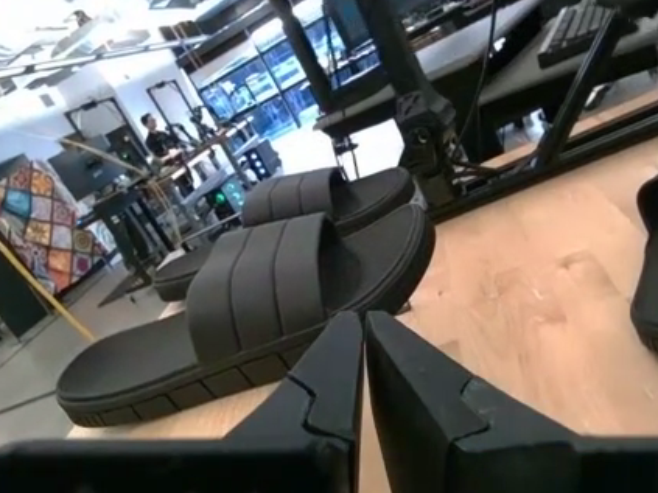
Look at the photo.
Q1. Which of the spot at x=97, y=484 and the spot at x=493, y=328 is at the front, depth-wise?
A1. The spot at x=97, y=484

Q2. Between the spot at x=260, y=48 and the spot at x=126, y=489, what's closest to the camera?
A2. The spot at x=126, y=489

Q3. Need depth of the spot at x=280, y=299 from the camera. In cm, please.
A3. 26.6 cm

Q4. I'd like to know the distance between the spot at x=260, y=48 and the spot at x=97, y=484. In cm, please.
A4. 570.7 cm

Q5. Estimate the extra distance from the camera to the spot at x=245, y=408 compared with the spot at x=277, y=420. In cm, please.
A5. 20.2 cm

